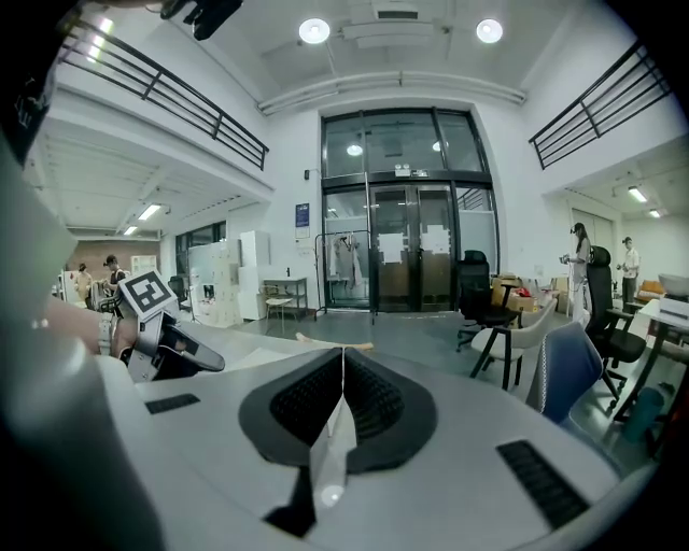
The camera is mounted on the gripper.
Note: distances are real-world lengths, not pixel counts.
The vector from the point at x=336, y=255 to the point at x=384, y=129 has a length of 293 centimeters.
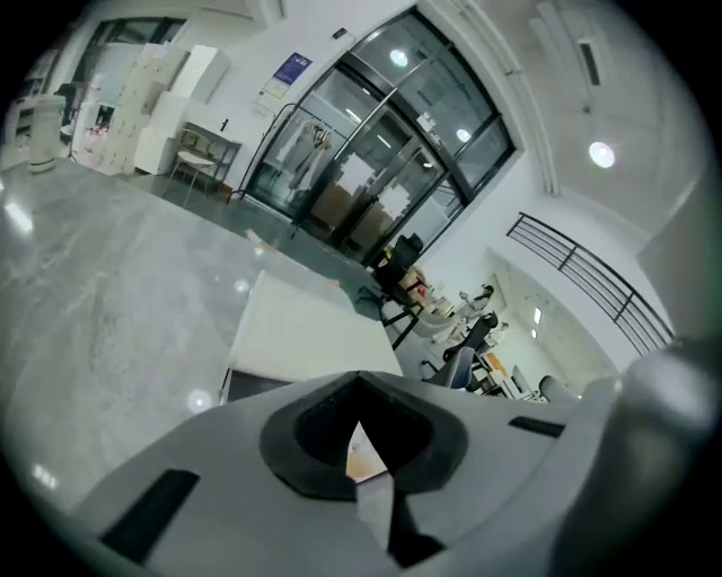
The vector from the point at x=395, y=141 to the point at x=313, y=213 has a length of 177 centimeters.
